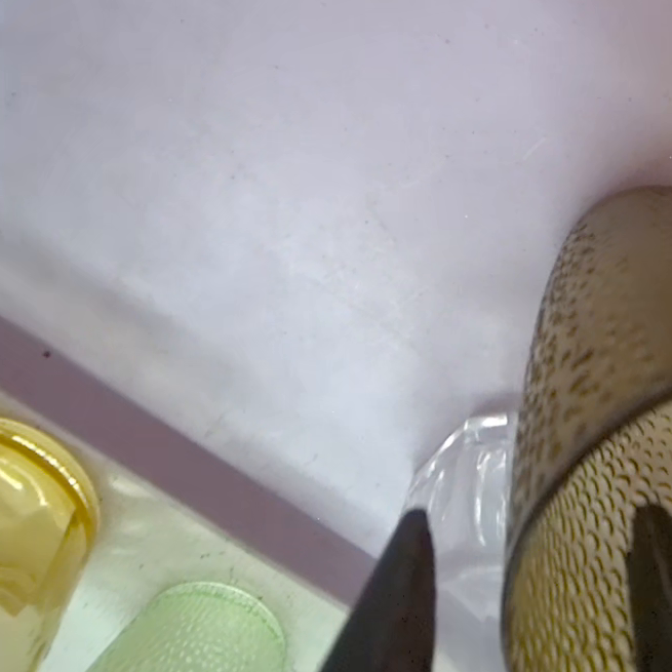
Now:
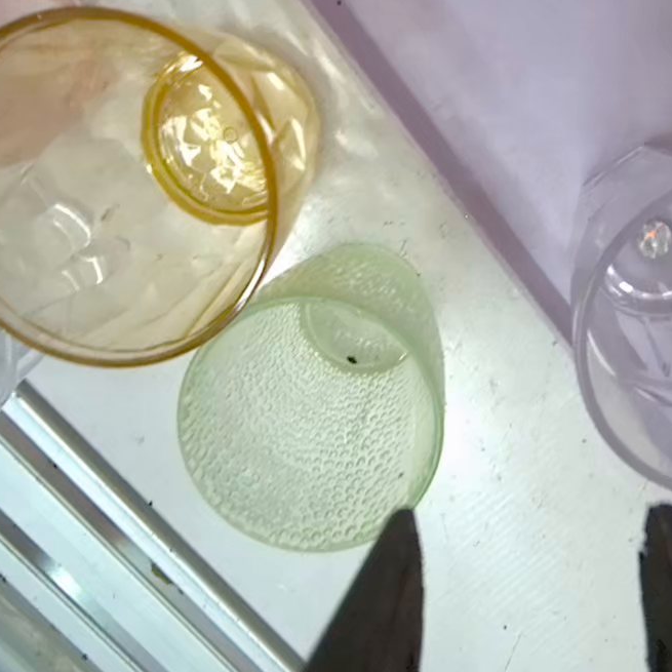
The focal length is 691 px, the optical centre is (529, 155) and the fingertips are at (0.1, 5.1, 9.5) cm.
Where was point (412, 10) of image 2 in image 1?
[137, 339]
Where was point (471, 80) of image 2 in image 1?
[237, 396]
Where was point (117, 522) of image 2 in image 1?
out of view
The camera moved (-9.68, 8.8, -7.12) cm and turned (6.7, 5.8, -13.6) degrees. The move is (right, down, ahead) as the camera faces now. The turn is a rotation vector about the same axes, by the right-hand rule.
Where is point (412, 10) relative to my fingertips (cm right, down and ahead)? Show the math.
Match in image 1: (137, 339)
Lens distortion: small
With the camera's turn undone = (137, 339) rotated by (-6.7, -5.8, 13.6) degrees = (-23, 326)
Disparity in x = -23 − 412 = -435 px
Pixels from centre = -23 − 529 = -552 px
Depth = (focal length × move right − pixels from centre × move ahead) ÷ disparity = (691 × (-9.68) − (-552) × (-7.12)) ÷ (-435) = (-6688.88 − 3930.24) ÷ (-435) = -10619.12 ÷ (-435) = 24.4 cm
Right of the camera ≈ -4.1 cm
Down from the camera ≈ -4.8 cm
Offset = (right, down, depth) − fingertips = (-4.1, -4.8, 24.4) − (0.1, 5.1, 9.5) = (-4.2, -9.9, 14.9) cm
Is that point where the fingertips would close? no
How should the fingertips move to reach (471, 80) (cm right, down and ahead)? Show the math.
Match in image 1: (237, 396)
Lens distortion: small
With the camera's turn undone = (237, 396) rotated by (-6.7, -5.8, 13.6) degrees = (71, 413)
Disparity in x = 71 − 471 = -400 px
Pixels from centre = 71 − 529 = -458 px
Depth = (focal length × move right − pixels from centre × move ahead) ÷ disparity = (691 × (-9.68) − (-458) × (-7.12)) ÷ (-400) = (-6688.88 − 3260.96) ÷ (-400) = -9949.84 ÷ (-400) = 24.9 cm
Right of the camera ≈ -2.1 cm
Down from the camera ≈ -2.5 cm
Offset = (right, down, depth) − fingertips = (-2.1, -2.5, 24.9) − (0.1, 5.1, 9.5) = (-2.2, -7.6, 15.4) cm
Is that point where the fingertips would close? no
